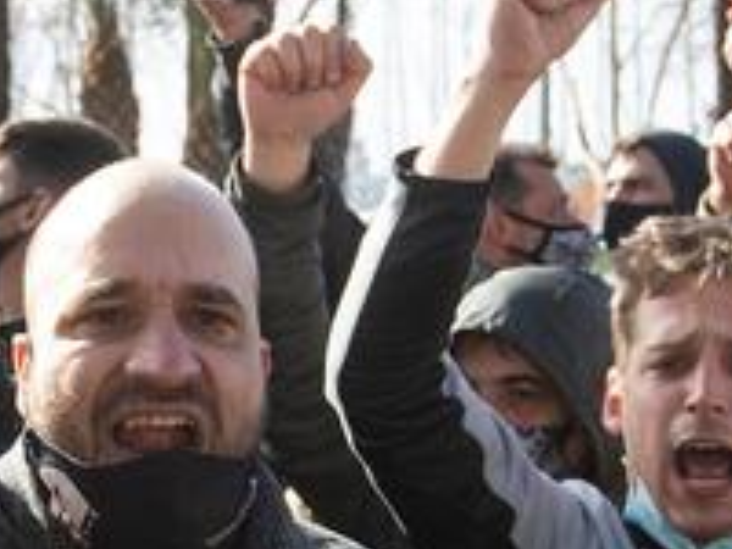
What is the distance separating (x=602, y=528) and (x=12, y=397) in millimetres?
1004

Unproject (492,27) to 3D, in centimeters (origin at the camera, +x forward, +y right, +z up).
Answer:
(241, 16, 31)

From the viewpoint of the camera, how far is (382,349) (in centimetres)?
240

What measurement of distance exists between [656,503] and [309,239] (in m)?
0.61

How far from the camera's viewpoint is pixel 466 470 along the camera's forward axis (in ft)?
7.98

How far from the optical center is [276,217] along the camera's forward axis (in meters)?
2.68

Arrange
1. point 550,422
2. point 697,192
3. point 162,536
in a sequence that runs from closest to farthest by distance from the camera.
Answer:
point 162,536, point 550,422, point 697,192

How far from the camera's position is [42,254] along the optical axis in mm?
2182

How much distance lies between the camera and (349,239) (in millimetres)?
3740

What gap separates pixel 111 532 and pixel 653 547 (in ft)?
3.00

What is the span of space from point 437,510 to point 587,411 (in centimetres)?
94

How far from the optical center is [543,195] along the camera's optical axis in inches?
217

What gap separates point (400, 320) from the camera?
93.9 inches

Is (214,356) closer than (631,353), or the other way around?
(214,356)

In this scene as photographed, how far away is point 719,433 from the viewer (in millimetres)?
2577

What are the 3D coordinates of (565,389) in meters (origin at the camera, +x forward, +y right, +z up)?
(3.34, 0.35, -0.20)

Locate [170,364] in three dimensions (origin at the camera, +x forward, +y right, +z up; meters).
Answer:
(2.02, -0.20, -0.09)

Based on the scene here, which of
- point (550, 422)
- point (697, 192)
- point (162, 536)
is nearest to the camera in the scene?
point (162, 536)

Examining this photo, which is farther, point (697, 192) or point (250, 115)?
point (697, 192)

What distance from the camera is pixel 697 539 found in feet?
8.48

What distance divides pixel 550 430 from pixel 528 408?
0.06 metres

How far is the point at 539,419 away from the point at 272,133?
0.95 meters

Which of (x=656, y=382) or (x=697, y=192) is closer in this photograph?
(x=656, y=382)
